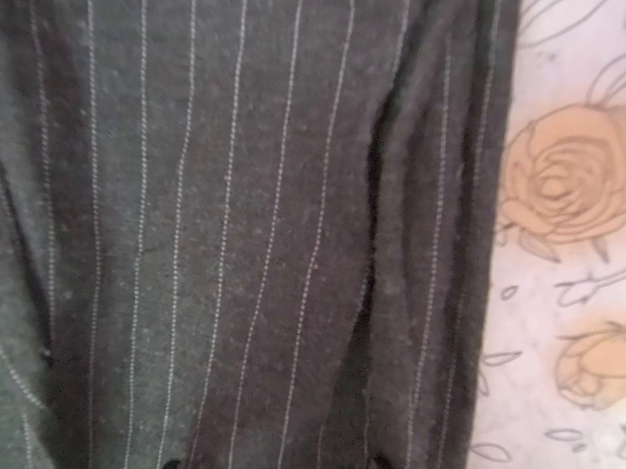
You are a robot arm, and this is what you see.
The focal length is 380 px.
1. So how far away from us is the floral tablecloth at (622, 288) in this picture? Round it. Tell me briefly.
Roughly 9 centimetres.
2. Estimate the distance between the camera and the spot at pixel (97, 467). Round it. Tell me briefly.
10 centimetres from the camera.
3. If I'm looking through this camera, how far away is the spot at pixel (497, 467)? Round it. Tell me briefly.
10 centimetres or so.
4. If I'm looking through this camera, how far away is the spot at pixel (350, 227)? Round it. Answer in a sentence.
I'd say 9 centimetres.
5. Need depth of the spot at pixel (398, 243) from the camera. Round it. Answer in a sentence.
The depth is 9 centimetres.
